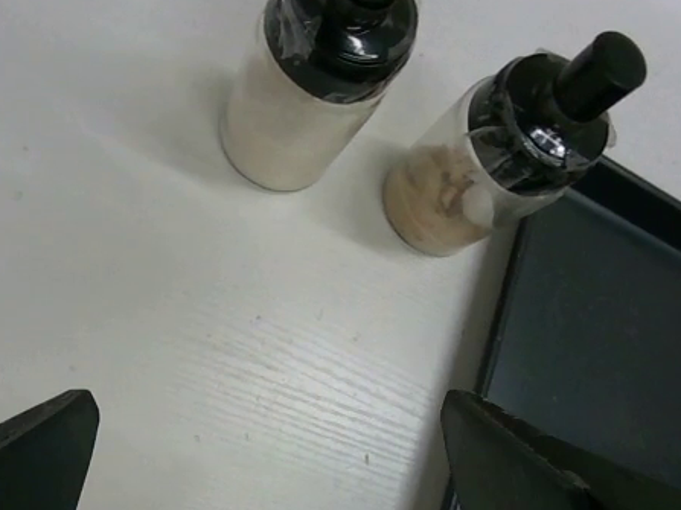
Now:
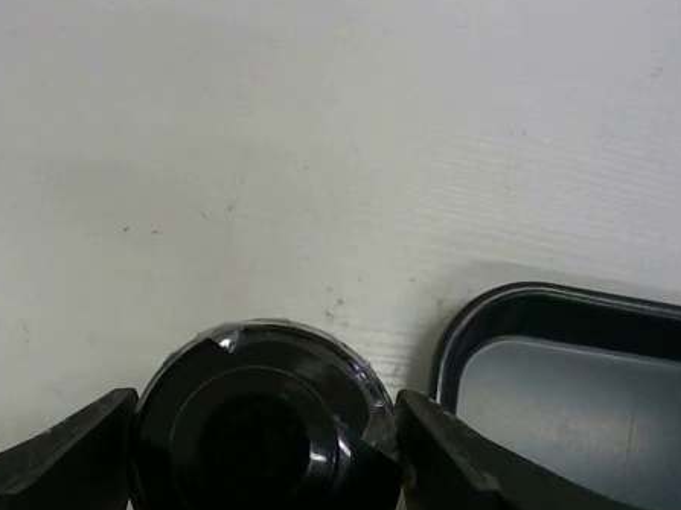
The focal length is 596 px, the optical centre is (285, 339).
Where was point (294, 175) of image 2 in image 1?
[458, 50]
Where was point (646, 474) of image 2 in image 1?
[615, 282]
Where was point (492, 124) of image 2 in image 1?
hidden
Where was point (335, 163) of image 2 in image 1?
[481, 52]
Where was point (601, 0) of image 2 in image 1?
[633, 20]
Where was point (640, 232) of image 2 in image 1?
[632, 153]
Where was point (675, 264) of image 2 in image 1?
[646, 177]
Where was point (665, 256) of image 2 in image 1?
[641, 171]
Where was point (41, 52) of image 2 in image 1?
out of view
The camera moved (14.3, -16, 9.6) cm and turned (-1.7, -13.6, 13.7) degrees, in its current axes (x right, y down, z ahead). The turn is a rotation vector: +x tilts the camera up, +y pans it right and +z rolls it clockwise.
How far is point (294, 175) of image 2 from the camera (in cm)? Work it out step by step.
Match in image 1: (458, 50)
Lens distortion: small
Corrected for the turn = (458, 50) rotated by (1.7, 13.6, -13.7) degrees = (541, -54)
Parallax in x = 541 - 294 = 247 px
Pixels from centre = 541 - 285 = 256 px
Depth = (focal length × move right - pixels from centre × move ahead) / parallax = (596 × 14.3 - 256 × 9.6) / 247 = (8522.8 - 2457.6) / 247 = 6065.2 / 247 = 24.6 cm
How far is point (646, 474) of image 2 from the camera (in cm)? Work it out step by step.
Match in image 1: (615, 282)
Lens distortion: small
Corrected for the turn = (615, 282) rotated by (1.7, 13.6, -13.7) degrees = (802, 142)
Parallax in y = 142 - 474 = -332 px
Pixels from centre = 142 - 339 = -197 px
Depth = (focal length × move down - pixels from centre × move ahead) / parallax = (596 × (-16) - (-197) × 9.6) / (-332) = (-9536 - (-1891.2)) / (-332) = -7644.8 / (-332) = 23.0 cm
